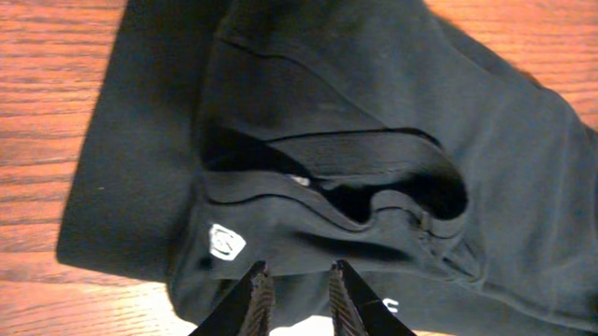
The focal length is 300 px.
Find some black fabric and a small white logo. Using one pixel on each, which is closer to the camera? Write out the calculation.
Black fabric: at (348, 96), depth ≈ 16.8 cm
Small white logo: at (227, 243), depth ≈ 13.9 cm
Comparison: 13.9 < 16.8
Closer: small white logo
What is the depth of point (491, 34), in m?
0.190
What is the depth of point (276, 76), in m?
0.157
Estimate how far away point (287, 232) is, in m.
0.152
